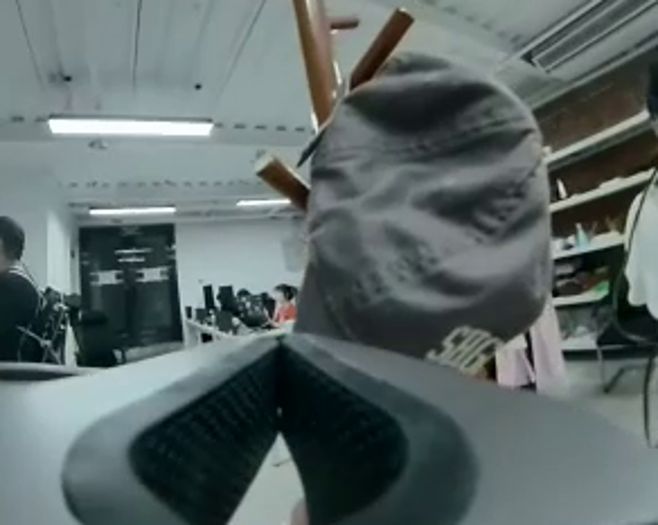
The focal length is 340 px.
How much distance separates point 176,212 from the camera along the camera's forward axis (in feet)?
14.089

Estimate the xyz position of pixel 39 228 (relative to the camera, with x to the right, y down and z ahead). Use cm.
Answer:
(-322.1, -18.0, 305.9)

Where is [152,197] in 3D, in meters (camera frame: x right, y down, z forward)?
(-2.272, -0.754, 3.971)

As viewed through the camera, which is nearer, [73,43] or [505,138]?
[505,138]

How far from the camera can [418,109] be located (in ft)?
0.554

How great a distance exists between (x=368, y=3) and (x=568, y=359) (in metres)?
3.278

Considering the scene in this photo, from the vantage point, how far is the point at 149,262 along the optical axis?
447.2 centimetres

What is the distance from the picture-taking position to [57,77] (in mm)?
1742

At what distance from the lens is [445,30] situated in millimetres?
1912

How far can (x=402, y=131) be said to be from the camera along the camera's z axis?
6.87 inches

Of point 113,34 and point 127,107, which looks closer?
point 113,34

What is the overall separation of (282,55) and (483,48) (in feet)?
5.190

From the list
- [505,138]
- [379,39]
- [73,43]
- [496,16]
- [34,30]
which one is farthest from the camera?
[496,16]

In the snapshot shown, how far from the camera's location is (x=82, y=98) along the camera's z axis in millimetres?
2066

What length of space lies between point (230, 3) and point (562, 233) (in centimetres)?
326.1

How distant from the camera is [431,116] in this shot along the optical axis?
0.165 m

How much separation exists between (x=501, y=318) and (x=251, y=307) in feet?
11.714

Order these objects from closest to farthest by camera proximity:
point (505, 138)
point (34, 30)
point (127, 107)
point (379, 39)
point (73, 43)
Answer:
point (505, 138), point (379, 39), point (34, 30), point (73, 43), point (127, 107)

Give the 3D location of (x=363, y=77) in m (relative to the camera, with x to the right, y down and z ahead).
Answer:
(0.029, -0.132, 0.223)

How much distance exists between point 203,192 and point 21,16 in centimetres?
317.1

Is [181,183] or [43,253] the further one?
[181,183]

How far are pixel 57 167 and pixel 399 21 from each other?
432.8cm

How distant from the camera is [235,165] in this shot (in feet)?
13.040
